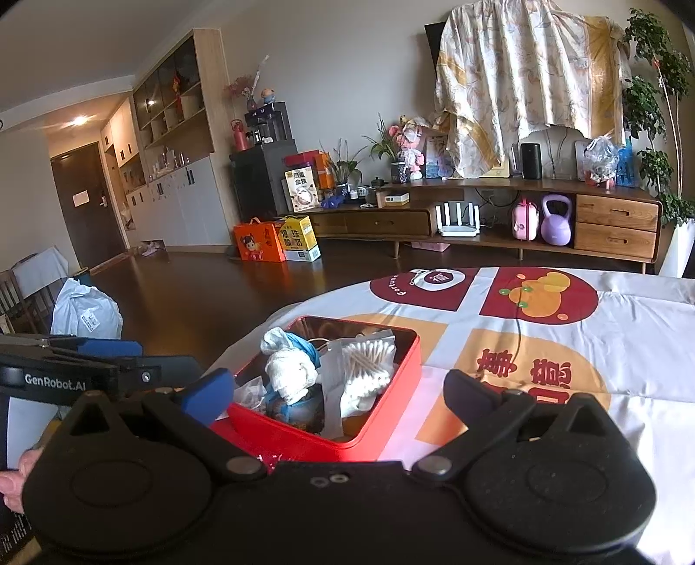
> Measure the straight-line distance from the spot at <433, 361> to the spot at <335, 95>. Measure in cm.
I get 225.3 cm.
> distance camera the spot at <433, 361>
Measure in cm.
Its depth is about 41.8 cm.
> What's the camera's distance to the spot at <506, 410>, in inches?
Around 2.9 in.
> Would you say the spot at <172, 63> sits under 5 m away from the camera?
Yep
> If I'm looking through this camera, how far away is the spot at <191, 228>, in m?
I'd say 3.252 m.
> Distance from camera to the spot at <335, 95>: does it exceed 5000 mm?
Nope
